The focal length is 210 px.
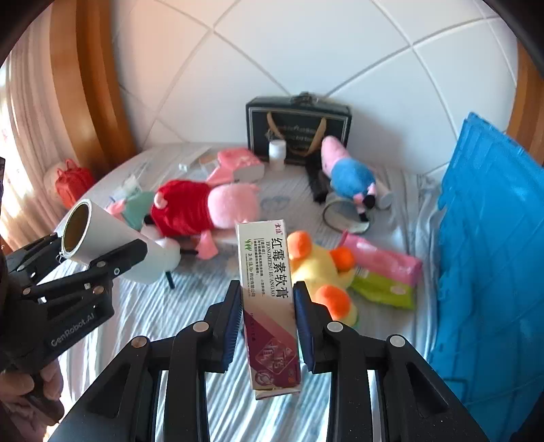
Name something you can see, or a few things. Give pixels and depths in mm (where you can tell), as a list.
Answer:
- black gift bag [299,129]: 500 mm
- yellow duck plush [323,272]: 261 mm
- blue crate [493,255]
- tape ring [343,218]
- long ointment box [269,272]: 116 mm
- blue pig plush [350,177]: 405 mm

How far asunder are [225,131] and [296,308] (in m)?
0.71

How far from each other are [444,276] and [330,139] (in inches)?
15.59

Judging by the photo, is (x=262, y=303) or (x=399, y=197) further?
(x=399, y=197)

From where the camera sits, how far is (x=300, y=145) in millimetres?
533

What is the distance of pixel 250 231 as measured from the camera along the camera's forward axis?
0.12 metres

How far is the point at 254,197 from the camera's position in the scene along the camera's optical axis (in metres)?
0.35

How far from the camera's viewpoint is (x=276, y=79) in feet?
1.66

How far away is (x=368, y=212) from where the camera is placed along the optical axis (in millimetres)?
416

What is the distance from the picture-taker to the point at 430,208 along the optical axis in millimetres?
446

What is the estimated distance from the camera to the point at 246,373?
233 mm

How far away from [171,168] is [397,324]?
2.263 ft

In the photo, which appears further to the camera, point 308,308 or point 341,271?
point 341,271

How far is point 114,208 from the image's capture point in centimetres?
32.5

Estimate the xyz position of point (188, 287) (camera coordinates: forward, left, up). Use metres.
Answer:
(0.315, 0.131, -0.093)

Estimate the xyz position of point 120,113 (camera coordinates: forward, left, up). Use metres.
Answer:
(0.607, 0.616, 0.488)

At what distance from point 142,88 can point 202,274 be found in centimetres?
77.0

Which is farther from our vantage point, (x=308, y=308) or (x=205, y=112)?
(x=205, y=112)
